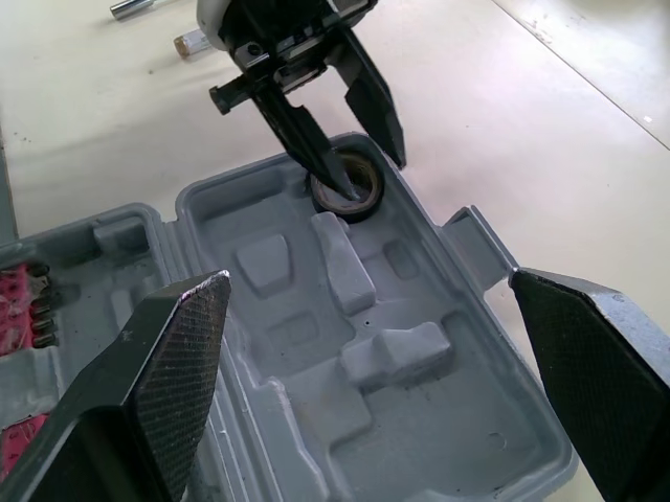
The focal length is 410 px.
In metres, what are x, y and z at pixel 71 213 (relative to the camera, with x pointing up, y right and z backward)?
(0.024, -0.154, -0.240)

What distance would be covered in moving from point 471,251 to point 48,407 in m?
0.203

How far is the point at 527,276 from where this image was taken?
0.305ft

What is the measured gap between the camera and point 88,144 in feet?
0.877

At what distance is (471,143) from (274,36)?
0.486 feet

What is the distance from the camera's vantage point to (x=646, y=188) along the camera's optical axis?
0.841 ft

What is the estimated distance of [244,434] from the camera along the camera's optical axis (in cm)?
16.9

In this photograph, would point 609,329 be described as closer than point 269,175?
Yes

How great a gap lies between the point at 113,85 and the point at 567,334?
0.328 m

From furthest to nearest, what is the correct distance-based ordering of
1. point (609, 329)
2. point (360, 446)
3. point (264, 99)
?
point (264, 99), point (360, 446), point (609, 329)

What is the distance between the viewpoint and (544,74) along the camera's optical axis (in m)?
0.311

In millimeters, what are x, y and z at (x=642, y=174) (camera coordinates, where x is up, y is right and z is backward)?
(52, 199, -263)

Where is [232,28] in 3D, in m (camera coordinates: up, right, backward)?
(0.105, -0.047, -0.190)

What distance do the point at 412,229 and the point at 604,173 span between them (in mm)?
142

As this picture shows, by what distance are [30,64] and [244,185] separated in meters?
0.214

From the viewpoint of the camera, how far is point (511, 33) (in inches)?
13.24

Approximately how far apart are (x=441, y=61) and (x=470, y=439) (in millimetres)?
268

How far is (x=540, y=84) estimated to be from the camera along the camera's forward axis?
30.6cm

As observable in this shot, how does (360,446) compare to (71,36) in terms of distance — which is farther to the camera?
(71,36)

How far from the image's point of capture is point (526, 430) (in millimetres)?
177

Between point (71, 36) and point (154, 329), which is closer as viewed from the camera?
point (154, 329)

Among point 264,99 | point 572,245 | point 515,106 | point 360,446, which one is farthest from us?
point 515,106

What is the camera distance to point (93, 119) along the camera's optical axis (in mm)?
279
